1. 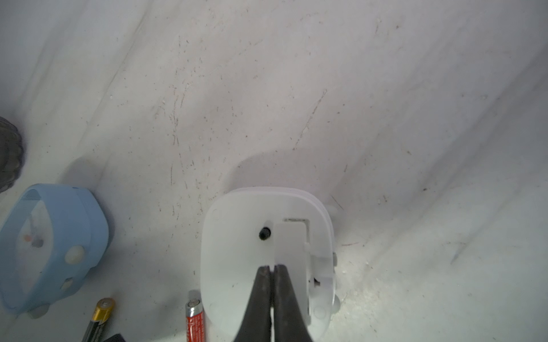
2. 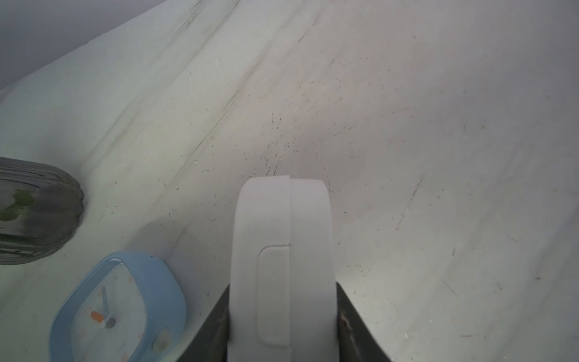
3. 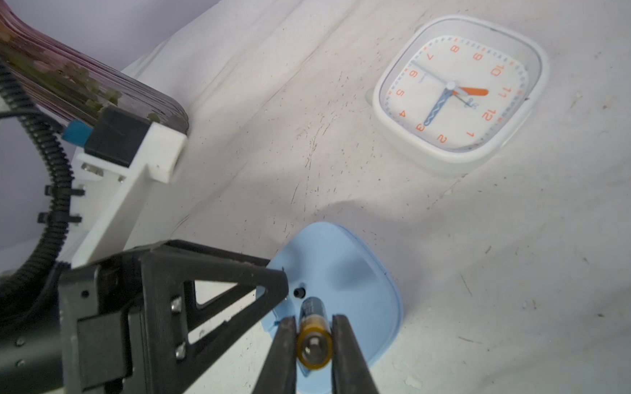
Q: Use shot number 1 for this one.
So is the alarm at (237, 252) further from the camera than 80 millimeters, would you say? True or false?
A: True.
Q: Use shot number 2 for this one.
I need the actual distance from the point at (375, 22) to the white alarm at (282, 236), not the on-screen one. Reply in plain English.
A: Best guess: 275 millimeters.
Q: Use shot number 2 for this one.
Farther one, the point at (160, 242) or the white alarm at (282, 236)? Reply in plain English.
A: Farther: the point at (160, 242)
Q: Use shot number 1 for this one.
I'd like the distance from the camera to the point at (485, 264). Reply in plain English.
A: It's roughly 127 millimeters from the lens.
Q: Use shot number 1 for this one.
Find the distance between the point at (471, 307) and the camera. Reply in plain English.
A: It's 127 millimeters away.
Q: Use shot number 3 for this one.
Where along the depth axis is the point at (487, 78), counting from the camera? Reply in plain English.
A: Close to 161 millimeters.
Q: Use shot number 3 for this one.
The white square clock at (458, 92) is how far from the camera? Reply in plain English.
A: That's 166 millimeters.
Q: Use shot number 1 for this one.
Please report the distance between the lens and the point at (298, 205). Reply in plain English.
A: That's 121 millimeters.
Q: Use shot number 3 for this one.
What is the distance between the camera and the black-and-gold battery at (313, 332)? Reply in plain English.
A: Roughly 89 millimeters from the viewpoint.
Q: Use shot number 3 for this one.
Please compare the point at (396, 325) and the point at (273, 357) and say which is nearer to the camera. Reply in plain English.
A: The point at (273, 357) is in front.
